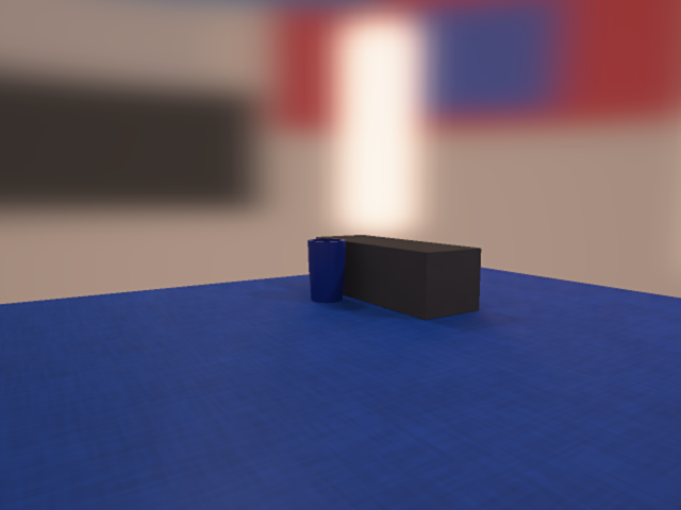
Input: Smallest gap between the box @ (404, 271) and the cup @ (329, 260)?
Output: 10 mm.
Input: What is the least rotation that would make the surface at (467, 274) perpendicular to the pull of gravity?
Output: 90°.
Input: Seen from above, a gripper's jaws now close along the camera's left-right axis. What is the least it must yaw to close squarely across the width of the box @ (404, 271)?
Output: 33°.
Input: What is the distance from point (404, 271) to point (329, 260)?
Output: 106 mm.
